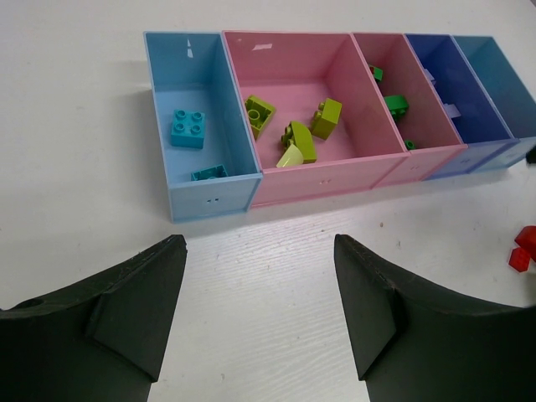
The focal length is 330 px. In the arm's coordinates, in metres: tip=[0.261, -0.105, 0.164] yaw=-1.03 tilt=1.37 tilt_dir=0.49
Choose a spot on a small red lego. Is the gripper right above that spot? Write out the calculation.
Small red lego: at (520, 259)
Spot straight below the gripper: (224, 305)
Error right in the picture ≈ 0.338 m
Error up in the picture ≈ 0.062 m
Picture right, in the arm's axes = (cos(yaw), sin(yaw)) = (cos(-1.03), sin(-1.03)) = (0.515, -0.857)
Picture up, in the arm's axes = (-sin(yaw), cos(yaw)) = (0.857, 0.515)
Move = error right · picture right + error up · picture up = 0.338 · (0.515, -0.857) + 0.062 · (0.857, 0.515) = (0.227, -0.258) m
Target = tip + move = (0.261, -0.105) + (0.227, -0.258) = (0.488, -0.363) m
Distance to move = √(0.227² + (-0.258)²) = 0.344 m
Lined up (within 0.02 m)? 0.344 ≥ 0.02, so no
